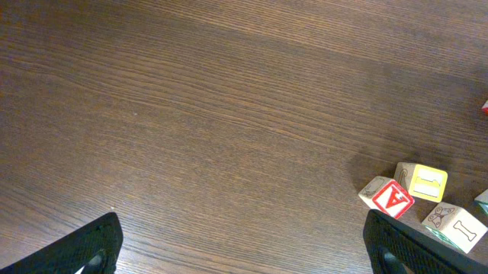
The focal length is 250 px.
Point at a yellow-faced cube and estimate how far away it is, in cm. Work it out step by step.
Pixel: (422, 179)
Endpoints: (415, 196), (424, 165)
Size in pixels = sqrt((424 - 415)^2 + (196 - 165)^2) = 32 px
Actual size ≈ 3.0 cm
Depth = focal length * actual size / size in pixels = 250 * 3.0 / 32 = 23.4 cm
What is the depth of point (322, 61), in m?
0.272
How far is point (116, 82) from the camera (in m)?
0.284
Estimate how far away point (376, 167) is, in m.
0.263
